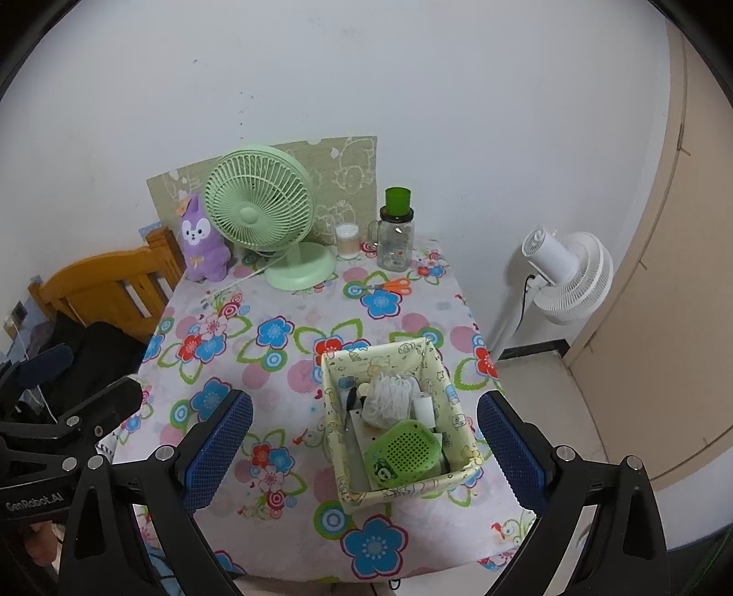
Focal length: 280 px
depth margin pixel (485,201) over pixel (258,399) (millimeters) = 250
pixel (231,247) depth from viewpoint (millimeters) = 707
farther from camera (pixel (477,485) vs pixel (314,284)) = pixel (314,284)
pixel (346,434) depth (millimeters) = 376
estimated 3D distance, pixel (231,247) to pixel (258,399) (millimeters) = 470
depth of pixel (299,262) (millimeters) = 643
